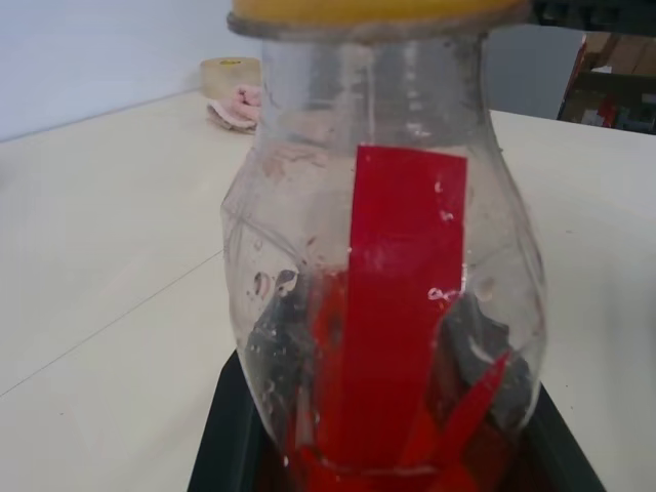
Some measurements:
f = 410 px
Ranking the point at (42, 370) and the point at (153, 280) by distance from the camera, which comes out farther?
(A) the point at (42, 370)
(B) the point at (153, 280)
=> B
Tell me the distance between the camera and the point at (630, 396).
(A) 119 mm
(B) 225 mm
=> B
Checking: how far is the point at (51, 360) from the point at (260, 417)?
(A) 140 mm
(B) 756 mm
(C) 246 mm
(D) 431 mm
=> C
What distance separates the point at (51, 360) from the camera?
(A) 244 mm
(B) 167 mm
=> A
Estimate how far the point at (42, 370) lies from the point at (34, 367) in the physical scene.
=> 7 mm
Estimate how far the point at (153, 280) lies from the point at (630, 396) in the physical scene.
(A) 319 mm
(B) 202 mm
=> A
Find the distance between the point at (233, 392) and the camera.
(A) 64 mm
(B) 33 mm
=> A
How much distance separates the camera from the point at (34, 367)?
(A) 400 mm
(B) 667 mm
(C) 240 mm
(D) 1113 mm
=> C
